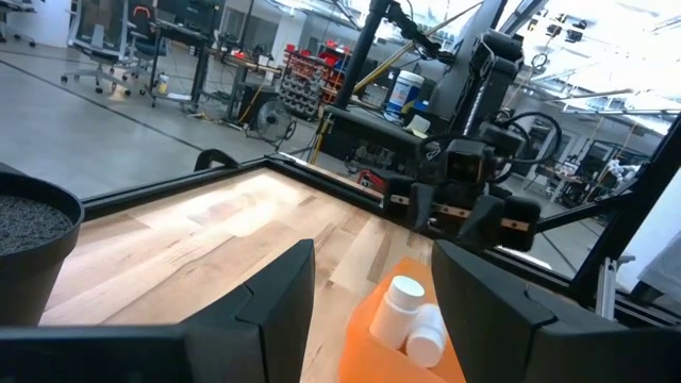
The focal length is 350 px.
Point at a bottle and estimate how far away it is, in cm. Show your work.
Pixel: (402, 297)
Edges: (380, 303), (414, 319)
Size in pixels = sqrt((414 - 380)**2 + (319 - 303)**2) = 38 px
True size ~ 3.4 cm
Distance = focal length * true size / size in pixels = 350 * 3.4 / 38 = 31.3 cm
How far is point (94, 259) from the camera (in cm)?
37.3
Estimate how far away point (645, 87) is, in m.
4.09
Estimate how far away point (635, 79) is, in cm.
409.6
